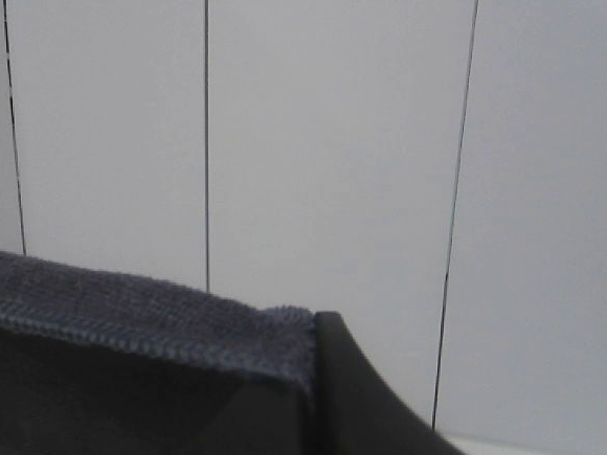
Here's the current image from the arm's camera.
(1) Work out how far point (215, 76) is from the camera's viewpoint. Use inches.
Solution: I'd say 27.3 in.
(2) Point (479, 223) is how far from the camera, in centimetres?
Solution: The depth is 66.8 cm.
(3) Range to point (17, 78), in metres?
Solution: Looks like 0.766 m.
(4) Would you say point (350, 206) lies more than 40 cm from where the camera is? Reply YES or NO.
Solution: YES
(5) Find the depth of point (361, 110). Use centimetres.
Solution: The camera is 65.8 cm from point (361, 110).
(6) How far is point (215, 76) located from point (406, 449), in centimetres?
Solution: It comes to 67.9 cm.
